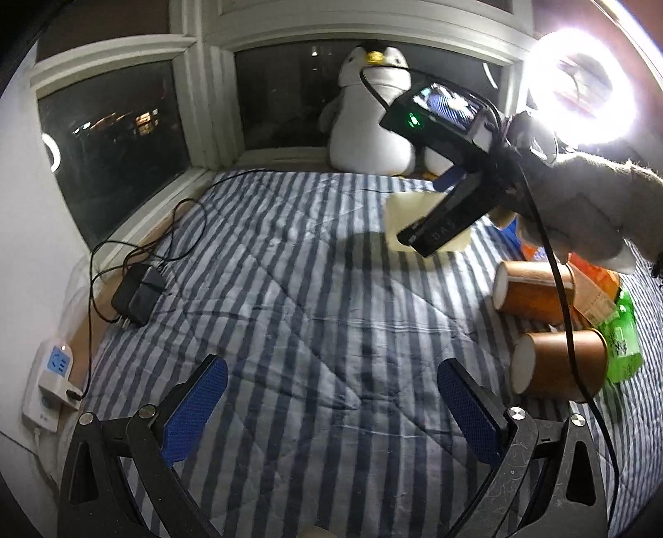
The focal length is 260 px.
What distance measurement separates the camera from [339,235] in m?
0.34

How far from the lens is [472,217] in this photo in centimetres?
16.1

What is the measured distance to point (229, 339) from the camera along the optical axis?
225 mm

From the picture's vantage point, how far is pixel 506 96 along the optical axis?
1.220 feet

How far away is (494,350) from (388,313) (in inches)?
4.64

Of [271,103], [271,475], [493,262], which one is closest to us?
[271,475]

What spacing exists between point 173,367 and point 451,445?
0.834 feet

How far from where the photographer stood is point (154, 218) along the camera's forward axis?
41.1 centimetres

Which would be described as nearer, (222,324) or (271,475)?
(271,475)

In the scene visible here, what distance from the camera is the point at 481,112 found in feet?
0.44

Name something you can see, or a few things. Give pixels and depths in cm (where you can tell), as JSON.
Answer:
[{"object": "power strip", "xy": [50, 385]}, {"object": "ring light", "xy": [580, 87]}, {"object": "cup", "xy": [535, 291], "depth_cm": 19.8}]

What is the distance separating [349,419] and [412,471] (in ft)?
0.21

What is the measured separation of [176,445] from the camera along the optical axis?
0.199 ft

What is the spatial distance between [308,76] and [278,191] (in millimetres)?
332

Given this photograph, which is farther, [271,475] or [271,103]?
[271,103]

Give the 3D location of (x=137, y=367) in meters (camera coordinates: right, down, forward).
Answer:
(-0.202, 0.090, 0.196)

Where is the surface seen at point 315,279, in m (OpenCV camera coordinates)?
(-0.019, -0.002, 0.279)

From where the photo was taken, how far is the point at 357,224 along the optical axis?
0.35 m
